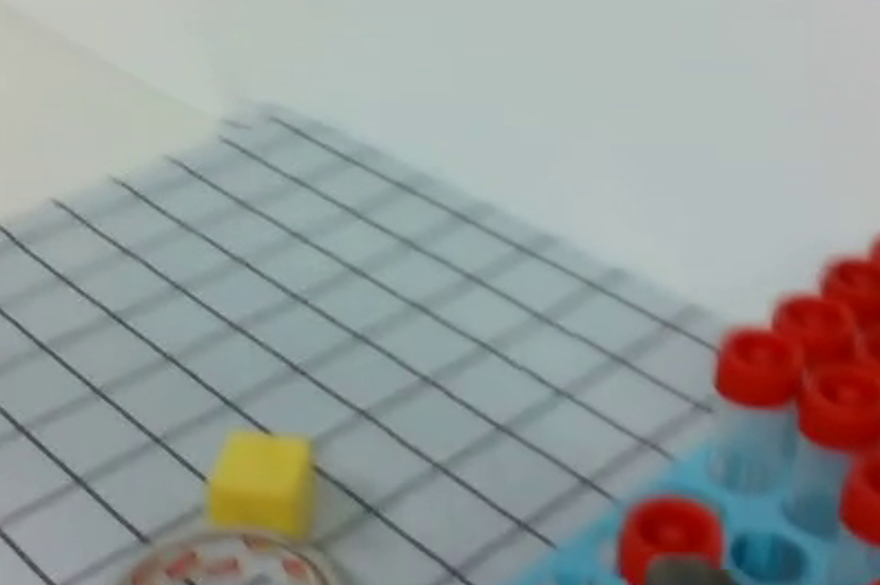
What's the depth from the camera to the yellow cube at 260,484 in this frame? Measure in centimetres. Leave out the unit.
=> 51.2
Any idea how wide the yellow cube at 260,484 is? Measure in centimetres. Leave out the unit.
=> 4.2
